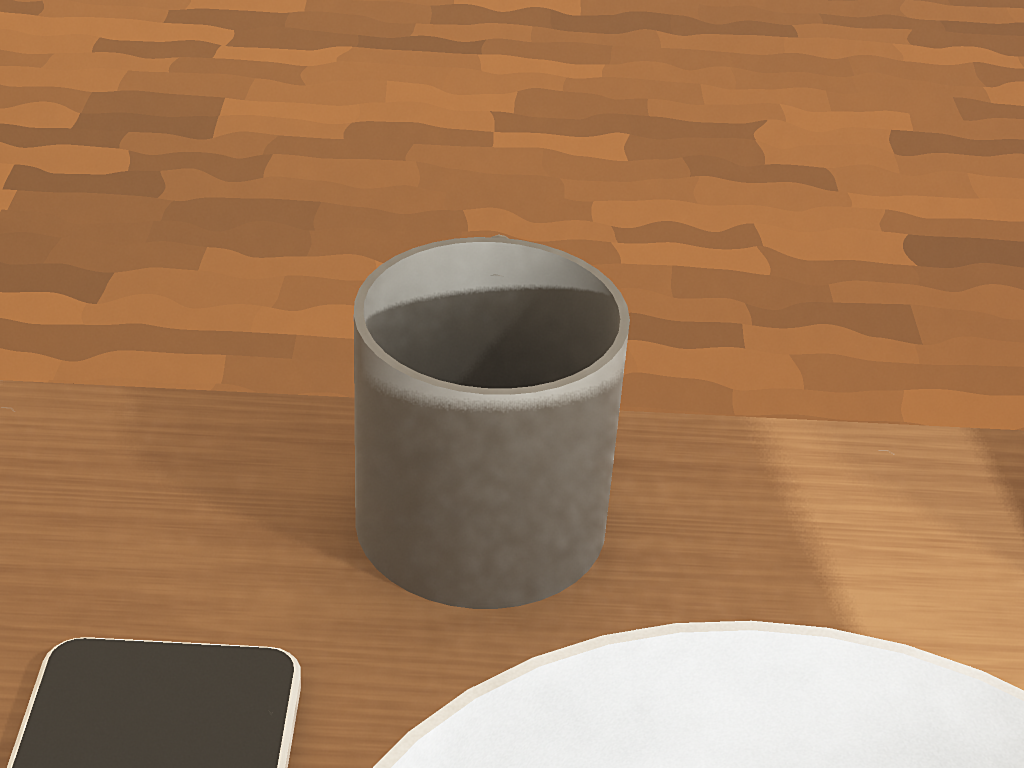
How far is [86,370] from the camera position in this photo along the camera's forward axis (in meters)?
1.688

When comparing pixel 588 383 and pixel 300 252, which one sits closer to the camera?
pixel 588 383

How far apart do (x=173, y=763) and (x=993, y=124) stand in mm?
1968

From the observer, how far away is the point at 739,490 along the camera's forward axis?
0.588 m

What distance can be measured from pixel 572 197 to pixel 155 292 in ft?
1.728

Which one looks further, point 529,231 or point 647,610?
point 529,231

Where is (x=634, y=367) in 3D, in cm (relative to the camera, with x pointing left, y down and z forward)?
(-13.0, -1.7, 174.2)

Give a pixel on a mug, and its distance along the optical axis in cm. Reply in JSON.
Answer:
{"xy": [486, 455], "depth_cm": 49.5}

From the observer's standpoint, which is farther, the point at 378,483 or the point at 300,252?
the point at 300,252

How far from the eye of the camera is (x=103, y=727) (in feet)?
1.561

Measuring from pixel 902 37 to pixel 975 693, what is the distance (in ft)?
7.224

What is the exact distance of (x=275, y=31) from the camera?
2.342 metres

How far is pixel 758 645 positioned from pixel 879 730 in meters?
0.037

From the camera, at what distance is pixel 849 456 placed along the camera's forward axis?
0.606 metres

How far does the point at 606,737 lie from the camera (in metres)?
0.384

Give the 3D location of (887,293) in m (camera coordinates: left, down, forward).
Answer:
(-0.430, -0.104, 1.881)

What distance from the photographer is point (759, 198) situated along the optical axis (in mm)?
2037

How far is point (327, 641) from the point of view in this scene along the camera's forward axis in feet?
1.702
